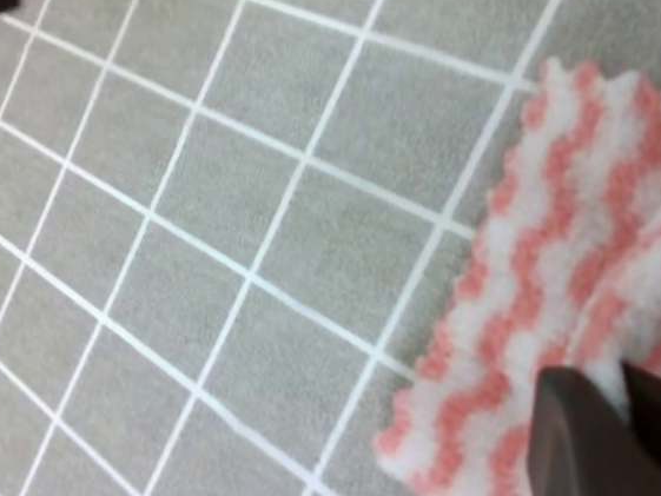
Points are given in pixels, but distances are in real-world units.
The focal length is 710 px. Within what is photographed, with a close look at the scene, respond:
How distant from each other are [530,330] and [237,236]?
0.095m

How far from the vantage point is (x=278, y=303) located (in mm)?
207

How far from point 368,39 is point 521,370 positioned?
0.339ft

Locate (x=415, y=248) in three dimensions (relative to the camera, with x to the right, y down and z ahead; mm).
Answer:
(22, 0, 189)

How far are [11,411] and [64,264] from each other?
5.7cm

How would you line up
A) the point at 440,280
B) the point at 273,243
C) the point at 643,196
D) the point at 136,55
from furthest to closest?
the point at 136,55 → the point at 273,243 → the point at 440,280 → the point at 643,196

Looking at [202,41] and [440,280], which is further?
[202,41]

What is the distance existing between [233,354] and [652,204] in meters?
0.120

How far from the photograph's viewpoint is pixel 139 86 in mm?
249

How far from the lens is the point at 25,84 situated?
28.1 centimetres

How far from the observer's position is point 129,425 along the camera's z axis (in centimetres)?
22.8

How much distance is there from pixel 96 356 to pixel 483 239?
0.453 feet

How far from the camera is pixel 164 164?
0.237 meters

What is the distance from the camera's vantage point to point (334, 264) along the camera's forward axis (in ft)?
0.657

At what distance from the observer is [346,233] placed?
0.200 meters

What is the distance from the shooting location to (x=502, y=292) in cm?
17.1

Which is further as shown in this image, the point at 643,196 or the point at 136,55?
the point at 136,55

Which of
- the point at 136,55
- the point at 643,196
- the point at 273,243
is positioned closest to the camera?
the point at 643,196

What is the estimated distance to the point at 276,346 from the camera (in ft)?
0.673

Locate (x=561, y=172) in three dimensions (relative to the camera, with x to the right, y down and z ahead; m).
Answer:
(0.053, -0.017, 0.167)

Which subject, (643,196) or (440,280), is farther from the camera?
(440,280)

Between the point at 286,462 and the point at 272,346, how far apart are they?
0.106ft

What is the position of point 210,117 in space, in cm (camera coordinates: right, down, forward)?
(-3.9, -4.2, 23.1)
